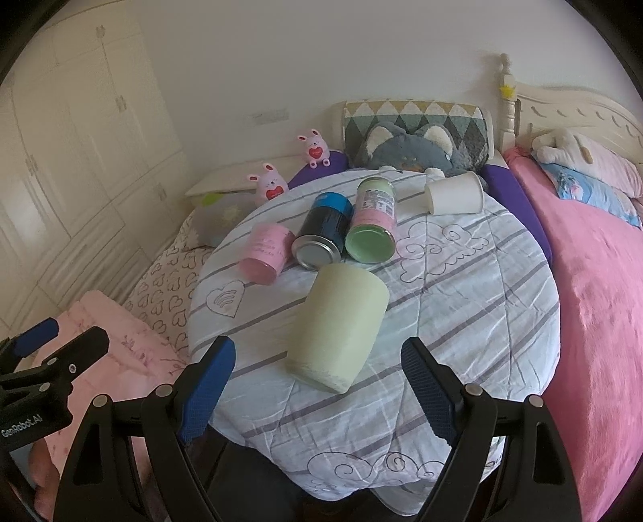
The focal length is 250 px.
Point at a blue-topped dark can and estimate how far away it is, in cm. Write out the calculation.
Pixel: (318, 245)
Edges: (304, 221), (344, 241)
Span in the image = sqrt((344 - 304)^2 + (241 - 221)^2) = 45 px
Actual span ≈ 5.8 cm
Distance = focal length * actual span / span in the image = 250 * 5.8 / 45 = 32.2 cm
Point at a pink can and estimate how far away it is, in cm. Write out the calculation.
Pixel: (266, 251)
Edges: (254, 282), (279, 224)
Span in the image = sqrt((279 - 254)^2 + (282 - 224)^2) = 63 px
Actual span ≈ 8.5 cm
Distance = focal length * actual span / span in the image = 250 * 8.5 / 63 = 33.7 cm
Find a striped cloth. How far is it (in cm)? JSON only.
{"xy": [469, 281], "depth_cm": 26.4}
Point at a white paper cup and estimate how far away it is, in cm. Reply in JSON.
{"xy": [458, 194], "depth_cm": 32.3}
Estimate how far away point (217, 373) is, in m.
0.09
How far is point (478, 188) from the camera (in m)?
0.30
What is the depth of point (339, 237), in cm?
31.0
